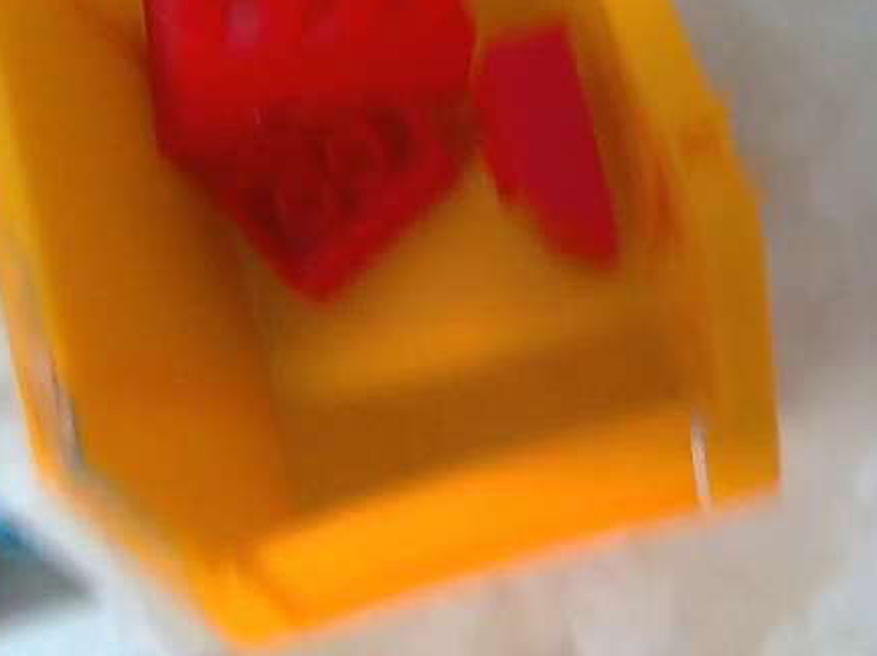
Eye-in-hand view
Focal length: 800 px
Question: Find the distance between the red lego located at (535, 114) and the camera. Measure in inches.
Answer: 7 inches.

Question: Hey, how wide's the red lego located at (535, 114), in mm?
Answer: 26 millimeters.

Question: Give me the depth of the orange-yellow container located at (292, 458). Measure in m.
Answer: 0.21 meters.

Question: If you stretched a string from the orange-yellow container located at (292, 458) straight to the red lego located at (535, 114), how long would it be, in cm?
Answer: 10 centimeters.

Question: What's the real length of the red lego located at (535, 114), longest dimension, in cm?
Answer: 5 centimeters.

